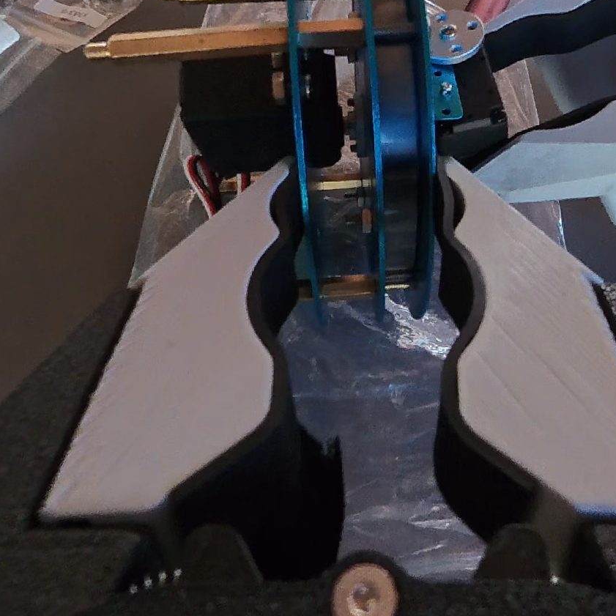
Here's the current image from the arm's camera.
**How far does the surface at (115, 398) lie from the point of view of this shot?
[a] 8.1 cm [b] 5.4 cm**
a

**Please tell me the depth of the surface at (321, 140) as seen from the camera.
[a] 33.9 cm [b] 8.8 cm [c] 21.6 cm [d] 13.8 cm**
d

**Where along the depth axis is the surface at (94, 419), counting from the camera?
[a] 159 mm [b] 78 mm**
b

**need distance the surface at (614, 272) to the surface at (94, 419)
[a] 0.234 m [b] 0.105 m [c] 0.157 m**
a

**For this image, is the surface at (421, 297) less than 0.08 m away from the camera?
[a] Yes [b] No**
b

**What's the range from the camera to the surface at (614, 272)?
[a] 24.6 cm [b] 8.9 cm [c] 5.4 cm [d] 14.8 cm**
a

